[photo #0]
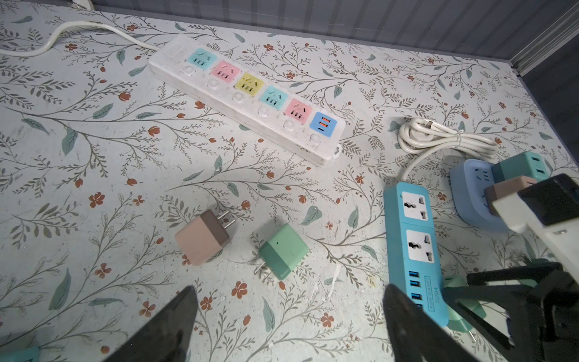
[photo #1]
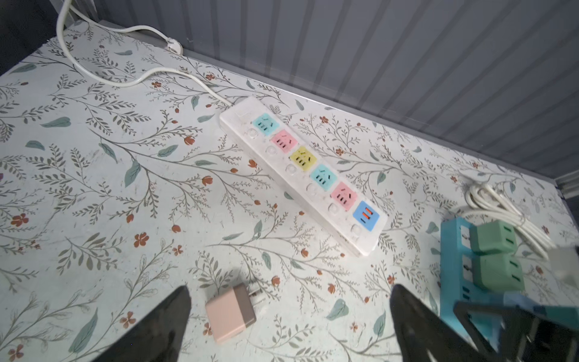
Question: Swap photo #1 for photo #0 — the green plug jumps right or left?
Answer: Left.

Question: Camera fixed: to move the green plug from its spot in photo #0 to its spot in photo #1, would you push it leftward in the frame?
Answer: No.

